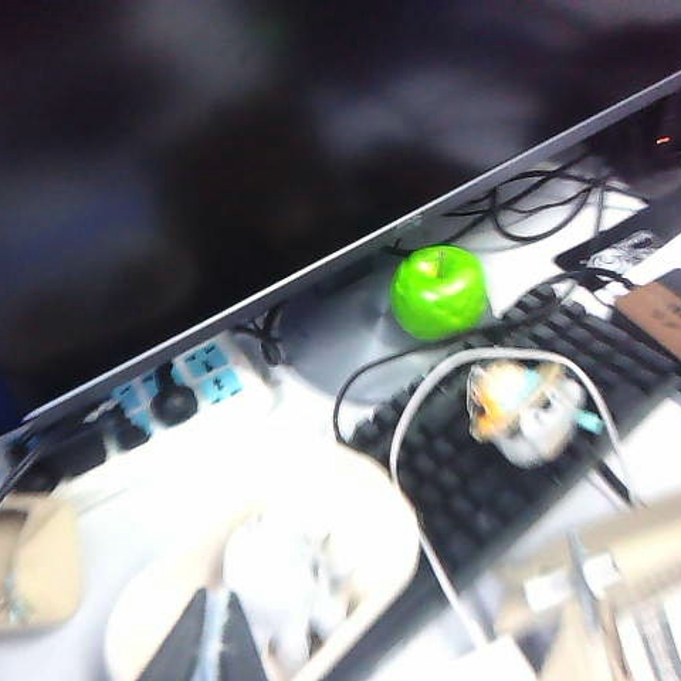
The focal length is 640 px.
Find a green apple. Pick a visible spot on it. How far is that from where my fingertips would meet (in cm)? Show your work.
Where the fingertips would meet: pixel (215, 600), depth ≈ 9.5 cm
Green apple: pixel (439, 297), depth ≈ 52.3 cm
Ahead = object depth − fingertip depth = 52.3 − 9.5 = 42.8 cm
Right of the fingertips ≈ 13.9 cm
Down from the fingertips ≈ -7.4 cm
Straight-line distance = √(ahead² + right² + down²) = √(42.8² + 13.9² + (-7.4)²) = 45.6 cm
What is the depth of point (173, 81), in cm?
34.3
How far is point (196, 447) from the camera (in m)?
0.55
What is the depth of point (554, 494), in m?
0.45
